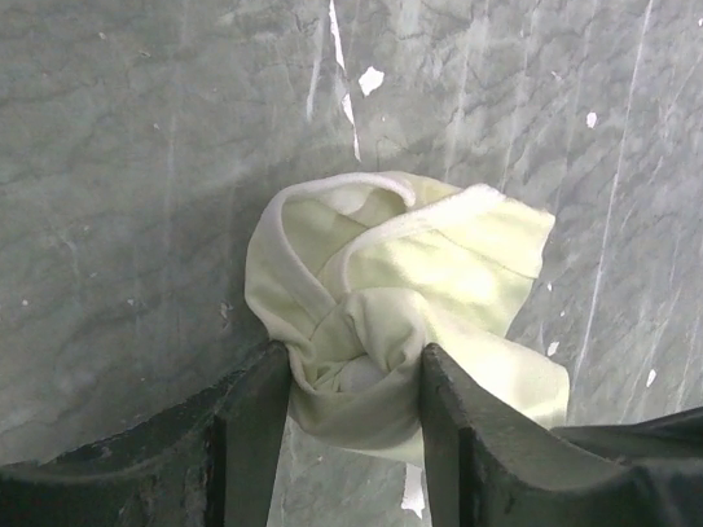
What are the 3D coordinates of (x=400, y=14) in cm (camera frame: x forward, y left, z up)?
(15.7, -1.4, 6.9)

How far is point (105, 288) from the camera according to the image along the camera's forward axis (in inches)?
4.85

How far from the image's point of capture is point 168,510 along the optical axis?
6.1 cm

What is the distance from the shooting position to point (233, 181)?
13.7 centimetres

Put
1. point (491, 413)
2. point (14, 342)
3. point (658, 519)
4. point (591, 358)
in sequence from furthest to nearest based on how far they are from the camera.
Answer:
point (591, 358) > point (14, 342) > point (491, 413) > point (658, 519)

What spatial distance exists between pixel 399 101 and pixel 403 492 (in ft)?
0.432

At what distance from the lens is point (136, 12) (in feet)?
0.386

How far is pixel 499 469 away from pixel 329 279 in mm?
90

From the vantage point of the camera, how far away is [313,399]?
0.466 feet

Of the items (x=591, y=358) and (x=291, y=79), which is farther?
(x=591, y=358)

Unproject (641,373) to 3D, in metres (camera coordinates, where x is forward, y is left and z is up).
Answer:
(0.292, -0.156, -0.059)

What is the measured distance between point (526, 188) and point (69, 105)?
15.1cm

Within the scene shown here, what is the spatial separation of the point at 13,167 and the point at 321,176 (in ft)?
0.232

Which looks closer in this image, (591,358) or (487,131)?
(487,131)

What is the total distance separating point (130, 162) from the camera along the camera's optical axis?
0.401 ft

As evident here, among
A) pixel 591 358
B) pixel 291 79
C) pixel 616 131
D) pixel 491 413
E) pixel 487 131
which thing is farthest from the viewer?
pixel 591 358

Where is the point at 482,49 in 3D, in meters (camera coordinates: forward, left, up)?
(0.179, -0.042, 0.068)

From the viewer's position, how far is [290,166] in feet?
0.476

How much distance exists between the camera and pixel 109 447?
7.9 cm

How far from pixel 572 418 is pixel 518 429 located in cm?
19.2

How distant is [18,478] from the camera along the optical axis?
0.040m

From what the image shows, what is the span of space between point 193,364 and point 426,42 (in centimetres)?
11.1
